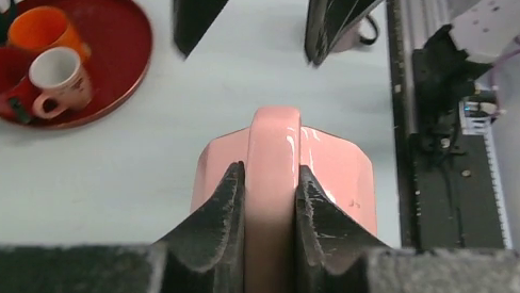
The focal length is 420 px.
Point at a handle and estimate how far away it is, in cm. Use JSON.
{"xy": [38, 104], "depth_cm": 58.8}
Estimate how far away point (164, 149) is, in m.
0.636
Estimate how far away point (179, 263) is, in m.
0.034
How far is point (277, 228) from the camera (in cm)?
8.9
